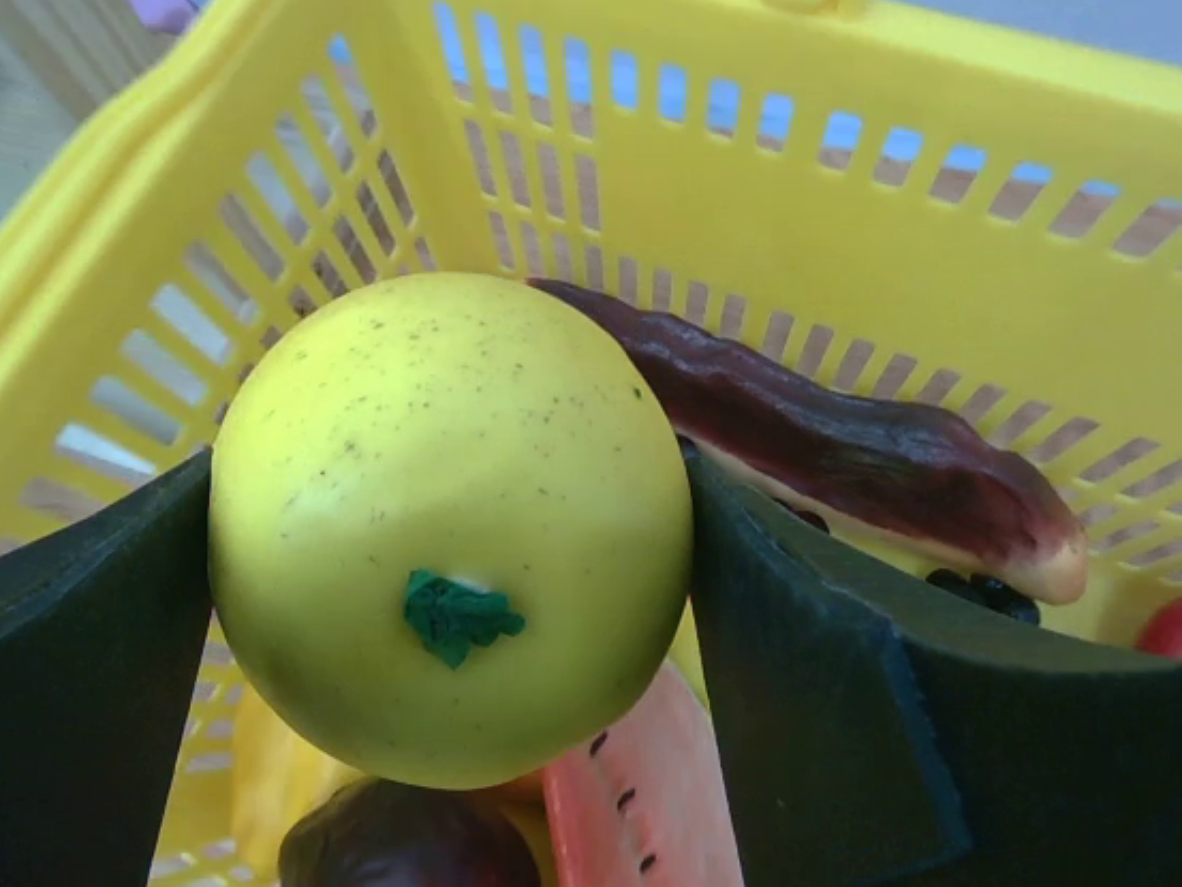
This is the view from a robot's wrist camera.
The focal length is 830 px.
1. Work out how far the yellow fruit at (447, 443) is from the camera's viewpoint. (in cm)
10.8 cm
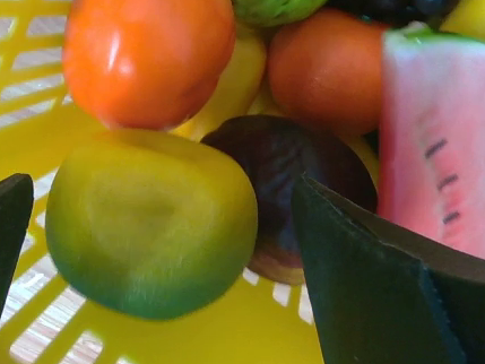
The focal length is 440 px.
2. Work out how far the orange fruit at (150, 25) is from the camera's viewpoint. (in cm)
14.9 cm
